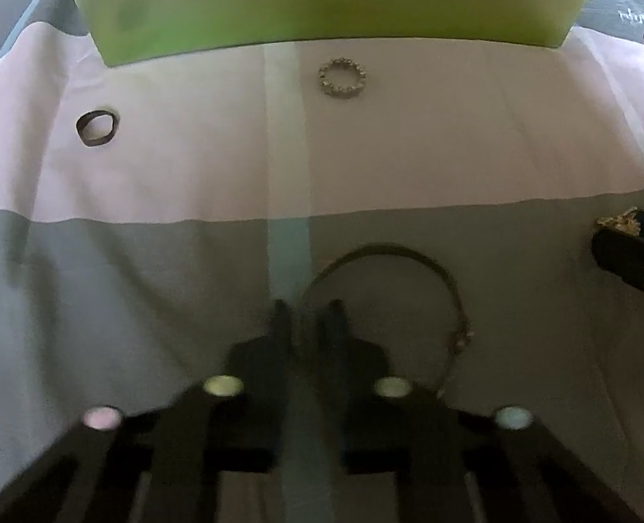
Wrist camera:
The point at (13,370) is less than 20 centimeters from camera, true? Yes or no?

Yes.

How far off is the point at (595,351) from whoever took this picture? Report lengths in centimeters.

12.7 centimeters from the camera.

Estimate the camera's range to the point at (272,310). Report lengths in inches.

About 4.9 inches.

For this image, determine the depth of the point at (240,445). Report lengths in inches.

Maybe 2.8 inches.

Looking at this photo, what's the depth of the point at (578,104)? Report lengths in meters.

The camera is 0.171 meters from the point at (578,104).

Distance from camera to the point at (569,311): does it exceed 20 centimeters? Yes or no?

No.

